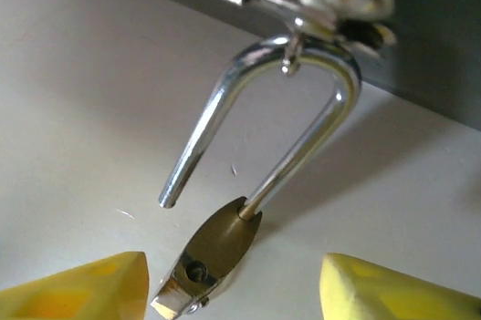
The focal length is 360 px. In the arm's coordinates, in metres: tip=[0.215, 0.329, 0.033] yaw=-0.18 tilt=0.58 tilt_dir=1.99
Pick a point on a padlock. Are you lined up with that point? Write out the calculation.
Padlock: pixel (214, 246)
Where the gripper would land: (235, 270)
Gap right in the picture: about -0.002 m
Gap up in the picture: about 0.009 m
Picture right, in the arm's axes = (cos(yaw), sin(yaw)) = (cos(-0.18), sin(-0.18)) = (0.984, -0.179)
Picture up, in the arm's axes = (-sin(yaw), cos(yaw)) = (0.179, 0.984)
Move = gap right * picture right + gap up * picture up = -0.002 * (0.984, -0.179) + 0.009 * (0.179, 0.984) = (0.000, 0.009) m
New position = tip + move = (0.215, 0.329) + (0.000, 0.009) = (0.215, 0.338) m
Distance to move = sqrt(0.000^2 + 0.009^2) = 0.009 m
Lined up (within 0.02 m)? 0.009 < 0.02, so yes
